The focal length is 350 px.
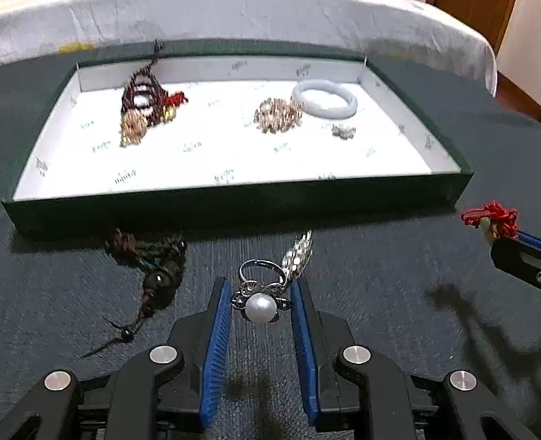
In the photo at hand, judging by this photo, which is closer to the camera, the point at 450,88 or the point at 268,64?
the point at 268,64

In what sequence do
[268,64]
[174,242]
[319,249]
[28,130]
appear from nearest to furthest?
[174,242], [319,249], [28,130], [268,64]

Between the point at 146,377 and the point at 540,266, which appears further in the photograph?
the point at 540,266

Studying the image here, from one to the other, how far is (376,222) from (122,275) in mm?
167

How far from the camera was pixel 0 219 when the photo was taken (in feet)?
0.63

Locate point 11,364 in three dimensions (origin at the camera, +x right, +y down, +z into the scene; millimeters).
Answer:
(-133, 77, 132)

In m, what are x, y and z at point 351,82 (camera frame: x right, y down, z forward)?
(0.097, -0.161, 0.382)

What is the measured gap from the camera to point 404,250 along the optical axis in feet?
0.72

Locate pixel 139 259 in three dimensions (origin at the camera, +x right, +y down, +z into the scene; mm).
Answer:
(-73, 23, 185)

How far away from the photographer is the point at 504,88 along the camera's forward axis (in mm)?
2149

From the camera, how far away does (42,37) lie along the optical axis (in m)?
0.44

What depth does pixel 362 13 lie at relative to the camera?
20.14 inches

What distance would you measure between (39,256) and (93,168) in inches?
3.32

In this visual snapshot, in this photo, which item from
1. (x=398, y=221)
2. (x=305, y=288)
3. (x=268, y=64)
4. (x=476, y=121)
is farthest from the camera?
(x=476, y=121)

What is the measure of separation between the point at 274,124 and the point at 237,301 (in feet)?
0.67

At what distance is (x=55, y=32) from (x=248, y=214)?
52.2cm

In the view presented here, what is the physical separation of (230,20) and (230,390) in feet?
1.73

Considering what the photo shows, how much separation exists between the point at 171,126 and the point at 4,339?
0.696 ft

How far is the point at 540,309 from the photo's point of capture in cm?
19.3

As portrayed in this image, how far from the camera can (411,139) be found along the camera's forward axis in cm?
30.5

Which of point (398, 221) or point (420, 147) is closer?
point (398, 221)

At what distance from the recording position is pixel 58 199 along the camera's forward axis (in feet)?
0.55

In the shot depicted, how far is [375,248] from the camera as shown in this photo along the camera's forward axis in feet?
0.71
